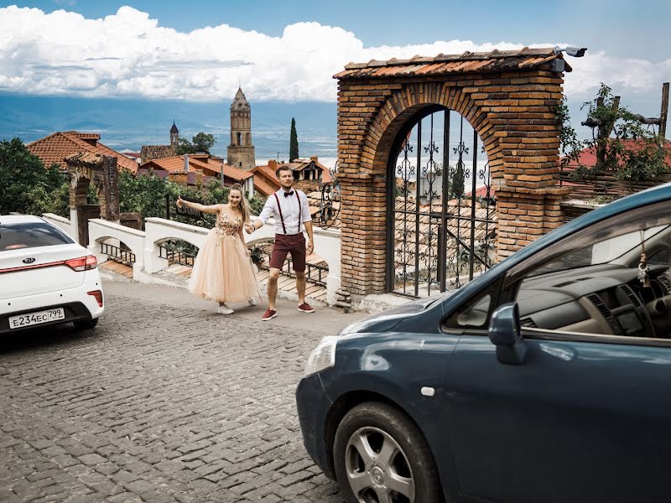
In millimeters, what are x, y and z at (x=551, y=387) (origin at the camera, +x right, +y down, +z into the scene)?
(900, 568, 3110)

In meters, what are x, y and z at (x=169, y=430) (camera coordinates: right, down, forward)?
(-1.31, 1.42, 5.91)

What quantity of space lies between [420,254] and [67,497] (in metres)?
6.67

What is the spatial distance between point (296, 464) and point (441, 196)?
5380 millimetres

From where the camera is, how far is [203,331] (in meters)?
9.62

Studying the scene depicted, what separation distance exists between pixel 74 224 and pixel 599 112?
1666 centimetres

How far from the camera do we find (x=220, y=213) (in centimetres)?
1080

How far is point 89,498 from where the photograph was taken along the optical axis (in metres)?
4.73

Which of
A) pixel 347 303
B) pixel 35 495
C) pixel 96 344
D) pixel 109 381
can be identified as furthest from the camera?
pixel 347 303

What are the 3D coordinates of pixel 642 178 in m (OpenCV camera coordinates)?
(3.38, -0.81, 8.19)

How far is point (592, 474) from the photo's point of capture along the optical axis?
3.02 meters

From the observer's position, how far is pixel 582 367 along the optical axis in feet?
9.98

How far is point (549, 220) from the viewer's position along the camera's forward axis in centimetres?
844

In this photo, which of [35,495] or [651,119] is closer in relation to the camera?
[35,495]

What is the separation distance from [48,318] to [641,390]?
7.50 meters

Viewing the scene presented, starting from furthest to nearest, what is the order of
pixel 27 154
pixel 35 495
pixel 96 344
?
pixel 27 154 → pixel 96 344 → pixel 35 495

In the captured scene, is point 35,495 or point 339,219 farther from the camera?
point 339,219

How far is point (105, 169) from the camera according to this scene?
19.8 meters

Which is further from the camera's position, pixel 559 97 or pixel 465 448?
pixel 559 97

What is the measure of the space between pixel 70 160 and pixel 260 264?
945cm

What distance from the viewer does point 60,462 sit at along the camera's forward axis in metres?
5.36

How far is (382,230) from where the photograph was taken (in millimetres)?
10459

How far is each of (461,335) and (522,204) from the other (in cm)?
532
